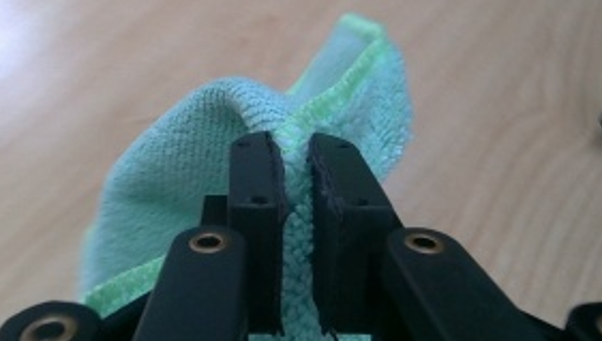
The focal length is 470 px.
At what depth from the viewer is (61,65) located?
0.252 meters

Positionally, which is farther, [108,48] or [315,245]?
[108,48]

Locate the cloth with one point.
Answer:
(234, 127)

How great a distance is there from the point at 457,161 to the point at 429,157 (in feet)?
0.046

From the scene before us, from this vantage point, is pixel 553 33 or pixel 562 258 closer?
pixel 562 258

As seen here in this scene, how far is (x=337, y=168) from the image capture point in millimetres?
95

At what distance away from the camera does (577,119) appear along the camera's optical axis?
0.880 feet

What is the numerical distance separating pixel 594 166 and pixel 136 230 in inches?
9.04

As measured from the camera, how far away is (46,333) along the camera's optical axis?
0.057 m

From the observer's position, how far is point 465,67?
27.9 cm

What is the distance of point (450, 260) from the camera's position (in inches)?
2.85

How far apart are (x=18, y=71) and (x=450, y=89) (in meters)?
0.242

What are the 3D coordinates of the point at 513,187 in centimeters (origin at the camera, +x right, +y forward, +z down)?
(10.4, 24.0, 0.9)

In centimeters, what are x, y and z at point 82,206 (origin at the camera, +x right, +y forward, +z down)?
(-10.2, 20.9, 1.7)

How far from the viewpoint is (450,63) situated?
0.280 metres

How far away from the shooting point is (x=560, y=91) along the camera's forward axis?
278mm

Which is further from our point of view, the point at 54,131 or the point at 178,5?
the point at 178,5

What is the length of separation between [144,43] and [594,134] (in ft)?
0.833
